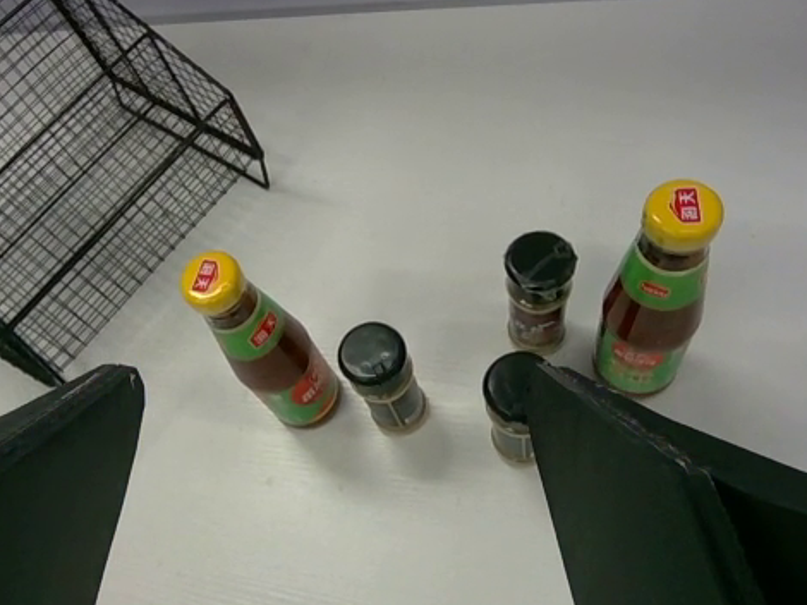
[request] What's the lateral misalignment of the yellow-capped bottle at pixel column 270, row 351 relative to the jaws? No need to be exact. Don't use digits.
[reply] Thirty-six millimetres to the left.
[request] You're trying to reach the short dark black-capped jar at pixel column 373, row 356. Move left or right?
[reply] Right.
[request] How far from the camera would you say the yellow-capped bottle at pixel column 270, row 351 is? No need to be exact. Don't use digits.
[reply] Three hundred ninety-four millimetres.
